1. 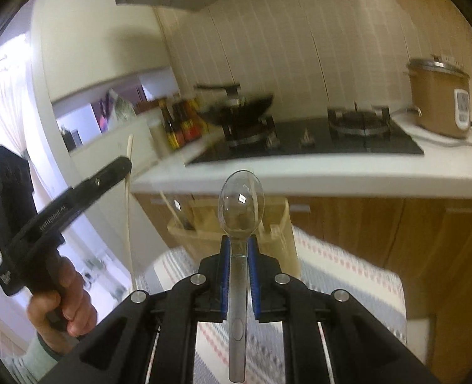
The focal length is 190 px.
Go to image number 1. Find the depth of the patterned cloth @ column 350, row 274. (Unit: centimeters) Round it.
25

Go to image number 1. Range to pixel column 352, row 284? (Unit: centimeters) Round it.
24

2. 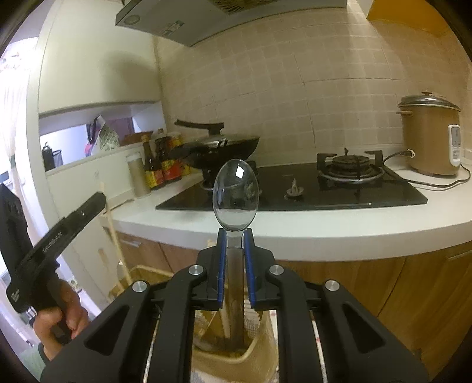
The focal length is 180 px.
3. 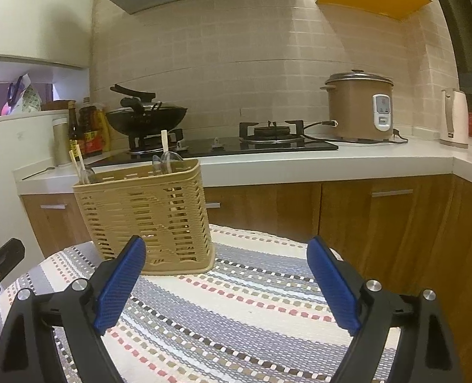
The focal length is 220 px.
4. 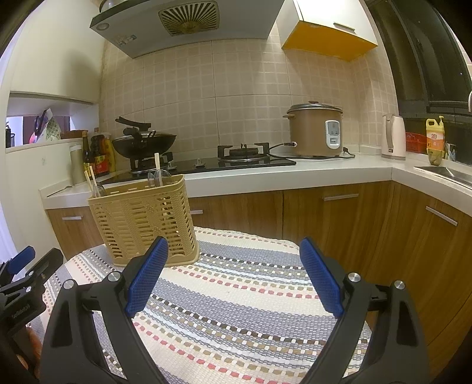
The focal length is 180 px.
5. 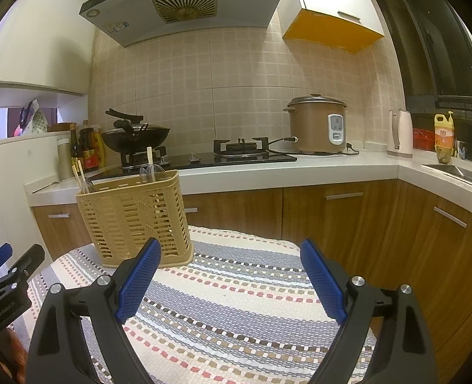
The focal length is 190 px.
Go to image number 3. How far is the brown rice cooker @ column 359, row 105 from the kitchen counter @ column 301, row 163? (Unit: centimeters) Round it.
40

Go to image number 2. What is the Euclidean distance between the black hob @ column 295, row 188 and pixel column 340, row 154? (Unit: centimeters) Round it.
49

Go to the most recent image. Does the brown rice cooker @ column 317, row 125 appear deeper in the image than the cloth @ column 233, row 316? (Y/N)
Y

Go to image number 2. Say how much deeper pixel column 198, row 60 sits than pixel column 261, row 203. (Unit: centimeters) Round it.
39

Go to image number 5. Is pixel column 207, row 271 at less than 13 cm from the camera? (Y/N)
N

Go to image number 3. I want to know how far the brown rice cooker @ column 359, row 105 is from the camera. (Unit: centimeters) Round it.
62

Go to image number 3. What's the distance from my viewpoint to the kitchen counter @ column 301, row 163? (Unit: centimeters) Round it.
44

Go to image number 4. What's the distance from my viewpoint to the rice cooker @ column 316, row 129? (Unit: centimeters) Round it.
68

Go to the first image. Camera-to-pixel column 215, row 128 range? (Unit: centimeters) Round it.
109

